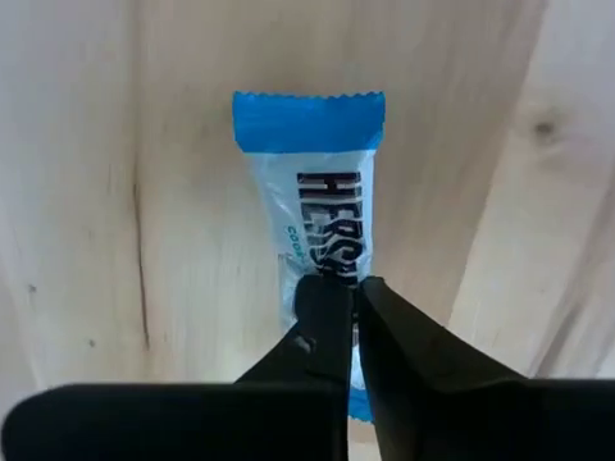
In this photo, of pixel column 554, row 301 and pixel column 277, row 122, the one closer to the camera is pixel column 277, row 122.
Pixel column 581, row 224 sits 11.3 cm from the camera.
Of the pair pixel column 308, row 290 and pixel column 0, row 339, the one farther out is pixel column 0, row 339.
